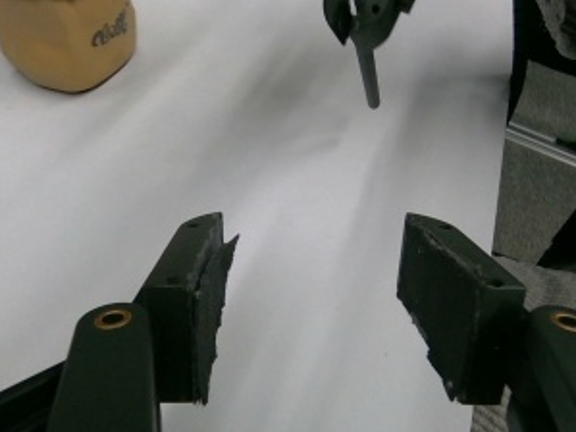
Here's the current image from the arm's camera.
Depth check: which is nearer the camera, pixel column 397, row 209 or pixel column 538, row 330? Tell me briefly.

Going with pixel column 538, row 330.

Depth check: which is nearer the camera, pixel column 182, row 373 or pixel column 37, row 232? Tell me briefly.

Going with pixel column 182, row 373.

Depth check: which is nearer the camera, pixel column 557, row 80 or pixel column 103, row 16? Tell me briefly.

Going with pixel column 103, row 16.

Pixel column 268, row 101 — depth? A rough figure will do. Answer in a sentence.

It's 291 millimeters away.

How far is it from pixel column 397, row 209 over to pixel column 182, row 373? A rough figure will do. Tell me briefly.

Looks like 205 millimeters.

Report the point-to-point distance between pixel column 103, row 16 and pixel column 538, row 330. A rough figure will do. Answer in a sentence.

I get 269 millimeters.

